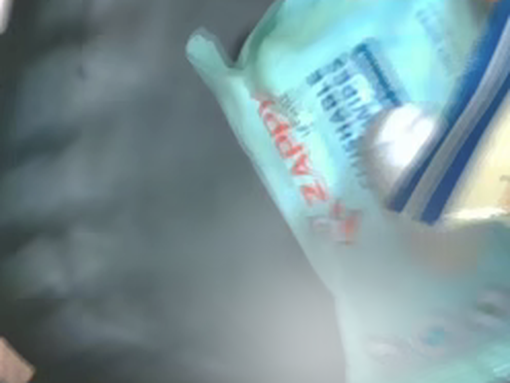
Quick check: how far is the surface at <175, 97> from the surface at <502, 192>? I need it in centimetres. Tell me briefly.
Close to 9.7 centimetres.
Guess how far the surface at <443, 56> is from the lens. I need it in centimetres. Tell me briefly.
I'd estimate 16.7 centimetres.
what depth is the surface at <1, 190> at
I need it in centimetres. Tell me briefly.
Maybe 20.7 centimetres.
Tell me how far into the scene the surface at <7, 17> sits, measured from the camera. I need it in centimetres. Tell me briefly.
Maybe 18.8 centimetres.
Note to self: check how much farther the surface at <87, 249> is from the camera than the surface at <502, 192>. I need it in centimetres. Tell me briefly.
Approximately 6.8 centimetres.
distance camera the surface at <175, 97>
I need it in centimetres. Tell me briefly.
Roughly 19.7 centimetres from the viewpoint.
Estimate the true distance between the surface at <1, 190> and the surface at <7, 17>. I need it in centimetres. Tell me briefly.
Just about 5.4 centimetres.
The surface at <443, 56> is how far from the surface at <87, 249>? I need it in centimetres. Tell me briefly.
Around 12.0 centimetres, point to point.
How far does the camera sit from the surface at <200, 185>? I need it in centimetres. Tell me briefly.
I'd say 20.2 centimetres.
